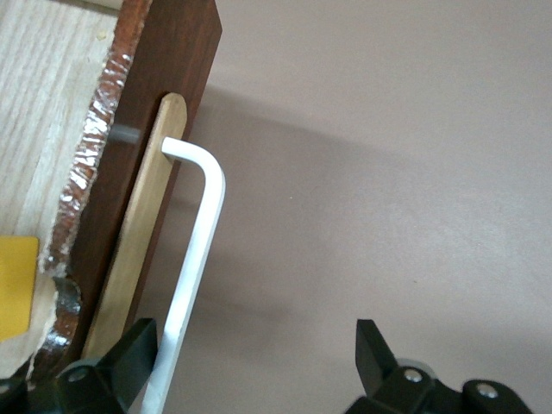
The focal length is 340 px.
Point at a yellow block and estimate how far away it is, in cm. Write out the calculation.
Pixel: (18, 250)
Edges: (19, 236), (19, 334)
Span in the image = 334 - 236 = 98 px
Real span ~ 5.1 cm
Distance from the camera = focal length * real span / span in the image = 340 * 5.1 / 98 = 17.7 cm
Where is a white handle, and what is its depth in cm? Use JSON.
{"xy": [178, 150], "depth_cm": 14.8}
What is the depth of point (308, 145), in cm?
29.4
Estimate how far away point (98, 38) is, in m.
0.190
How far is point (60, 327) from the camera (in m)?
0.123
